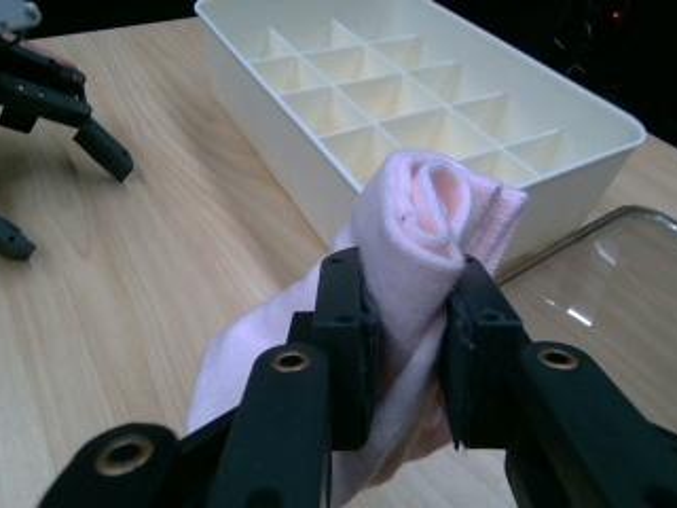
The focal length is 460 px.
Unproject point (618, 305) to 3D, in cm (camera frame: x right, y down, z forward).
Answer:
(17.2, 3.2, 27.3)

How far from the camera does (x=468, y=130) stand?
0.314m

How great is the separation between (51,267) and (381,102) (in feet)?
0.838

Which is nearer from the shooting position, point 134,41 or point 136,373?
point 136,373

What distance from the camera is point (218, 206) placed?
31.4cm

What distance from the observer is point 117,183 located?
0.325m

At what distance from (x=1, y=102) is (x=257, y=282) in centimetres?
18.5

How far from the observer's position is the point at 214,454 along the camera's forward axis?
0.066 metres

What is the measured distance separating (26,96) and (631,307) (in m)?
0.386

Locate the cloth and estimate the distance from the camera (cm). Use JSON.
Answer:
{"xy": [419, 244], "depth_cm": 8.3}

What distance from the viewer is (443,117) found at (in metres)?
0.331

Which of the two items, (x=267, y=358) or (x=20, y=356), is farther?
(x=20, y=356)

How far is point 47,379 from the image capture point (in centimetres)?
22.2

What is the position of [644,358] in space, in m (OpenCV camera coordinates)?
(0.171, 0.059, 0.248)

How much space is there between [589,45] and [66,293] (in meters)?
1.753

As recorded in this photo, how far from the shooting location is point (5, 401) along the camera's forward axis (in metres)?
0.214

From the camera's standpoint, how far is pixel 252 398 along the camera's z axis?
0.062 metres

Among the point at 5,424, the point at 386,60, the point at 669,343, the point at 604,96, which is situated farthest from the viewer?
the point at 604,96
